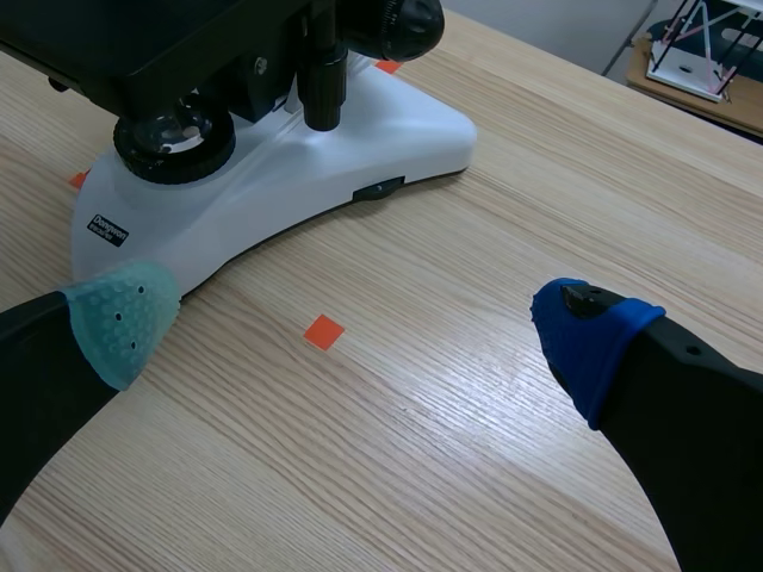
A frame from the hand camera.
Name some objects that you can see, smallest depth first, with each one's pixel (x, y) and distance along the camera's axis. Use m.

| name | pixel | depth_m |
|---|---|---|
| black and white microscope | [241, 123] | 0.281 |
| orange square sticker | [324, 331] | 0.299 |
| orange square sticker | [390, 67] | 0.434 |
| white metal frame | [706, 78] | 0.973 |

